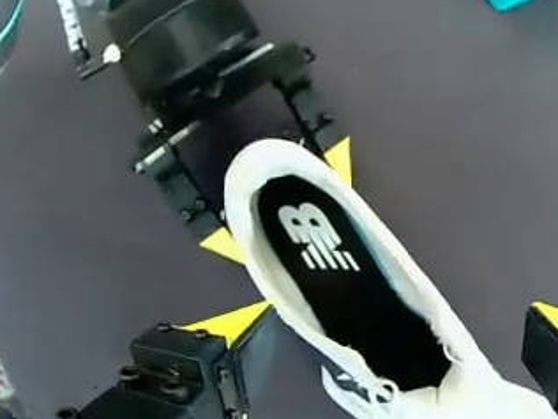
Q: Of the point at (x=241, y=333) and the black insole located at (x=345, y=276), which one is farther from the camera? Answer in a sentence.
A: Depth comparison of the black insole located at (x=345, y=276) and the point at (x=241, y=333): the farther is the black insole located at (x=345, y=276).
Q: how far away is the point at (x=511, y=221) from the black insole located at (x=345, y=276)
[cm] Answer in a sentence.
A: From the black insole located at (x=345, y=276) to the point at (x=511, y=221) it is 16.3 cm.
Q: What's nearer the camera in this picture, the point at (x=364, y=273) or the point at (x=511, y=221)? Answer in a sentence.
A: Looking at the point at (x=364, y=273) and the point at (x=511, y=221), the camera sits closer to the point at (x=364, y=273).
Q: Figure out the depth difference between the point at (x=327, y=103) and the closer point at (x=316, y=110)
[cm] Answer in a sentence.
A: The point at (x=327, y=103) is more remote from the camera than the point at (x=316, y=110) by 5.7 cm.
